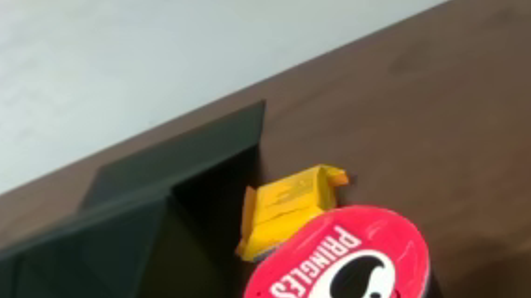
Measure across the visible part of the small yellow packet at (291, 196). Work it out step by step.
Physical size ≈ 7.7 cm
Endpoints: (242, 231), (336, 166)
Size in the image = √((336 - 242)² + (231 - 166)²) = 114 px
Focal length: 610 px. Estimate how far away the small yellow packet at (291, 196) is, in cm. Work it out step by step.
Depth = focal length · physical size / size in the image = 610 · 7.7 / 114 = 41.2 cm
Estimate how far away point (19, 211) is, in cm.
64.7
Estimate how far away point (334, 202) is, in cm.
40.6
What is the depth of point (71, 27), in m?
0.635
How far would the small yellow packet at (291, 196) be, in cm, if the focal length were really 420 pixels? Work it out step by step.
Depth = focal length · physical size / size in the image = 420 · 7.7 / 114 = 28.4 cm
